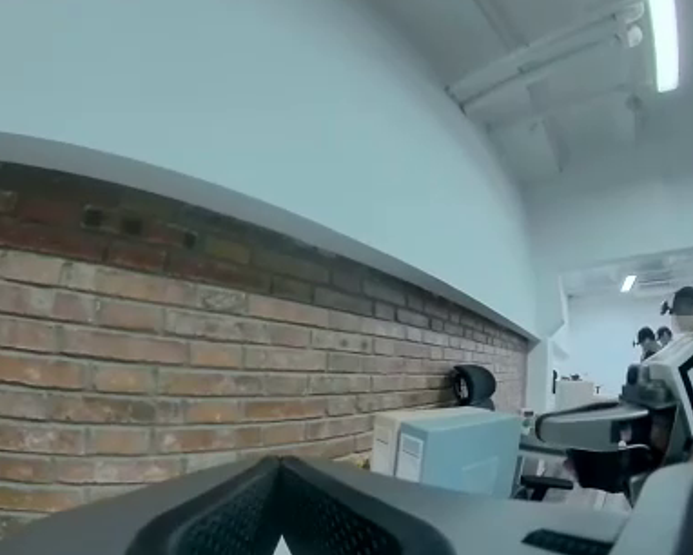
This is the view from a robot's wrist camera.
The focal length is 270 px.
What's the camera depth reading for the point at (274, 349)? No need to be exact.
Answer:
approx. 59 cm
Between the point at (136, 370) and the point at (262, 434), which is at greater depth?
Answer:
the point at (262, 434)
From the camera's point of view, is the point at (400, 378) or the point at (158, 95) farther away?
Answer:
the point at (400, 378)
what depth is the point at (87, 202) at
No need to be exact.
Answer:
approx. 36 cm
